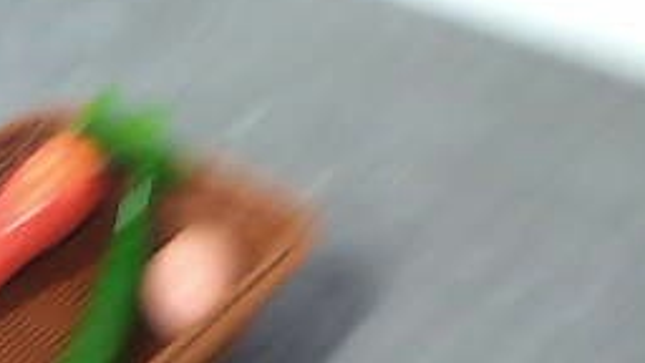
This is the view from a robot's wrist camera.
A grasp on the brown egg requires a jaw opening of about 5.8 centimetres.
